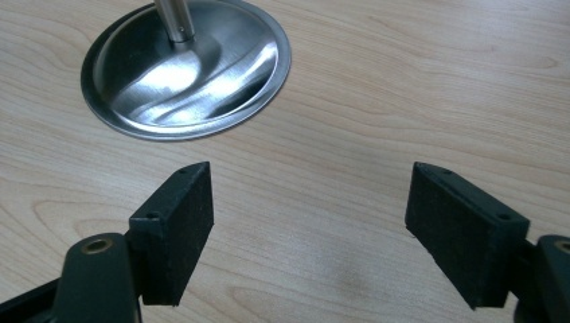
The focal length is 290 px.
The depth of the spot at pixel [31, 203] is 15.6 cm.
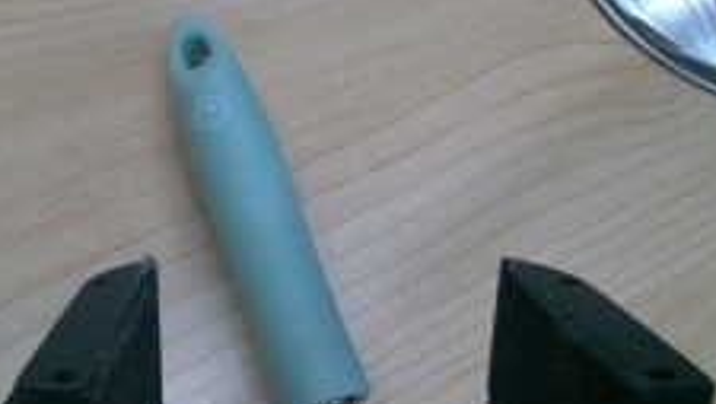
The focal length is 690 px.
The depth of the spot at pixel [647, 402] is 7.3 cm.
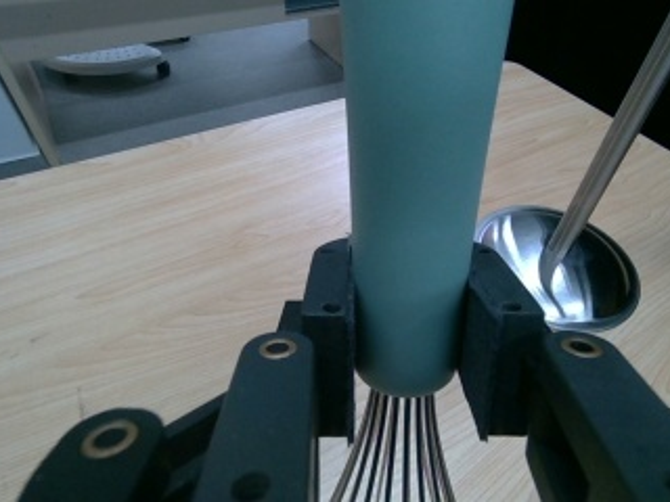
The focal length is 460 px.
The depth of the spot at pixel [511, 134] is 53.8 cm.
